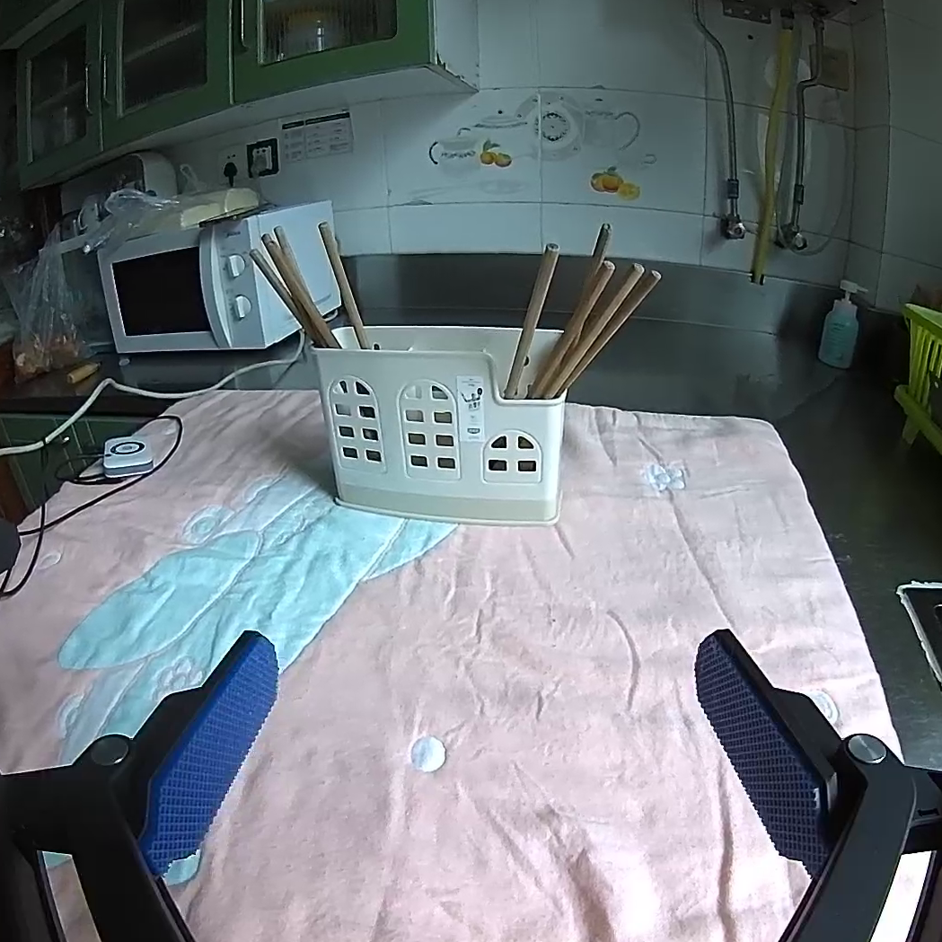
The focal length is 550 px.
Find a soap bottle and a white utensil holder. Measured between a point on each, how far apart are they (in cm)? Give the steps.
Soap bottle: at (840, 330), depth ~ 82.8 cm
White utensil holder: at (426, 439), depth ~ 42.0 cm
Gap across the image ~ 74.0 cm
Depth gap = 82.8 - 42.0 = 40.8 cm
Straight-line distance = sqrt(gap across the image**2 + depth gap**2) = sqrt(74.0**2 + 40.8**2) = 84.5 cm
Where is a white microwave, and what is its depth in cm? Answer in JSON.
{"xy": [177, 289], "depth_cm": 88.5}
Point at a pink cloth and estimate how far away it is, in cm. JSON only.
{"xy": [585, 873], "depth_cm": 20.7}
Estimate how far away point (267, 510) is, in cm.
47.1
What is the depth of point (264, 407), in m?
0.68
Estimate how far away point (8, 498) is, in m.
1.02
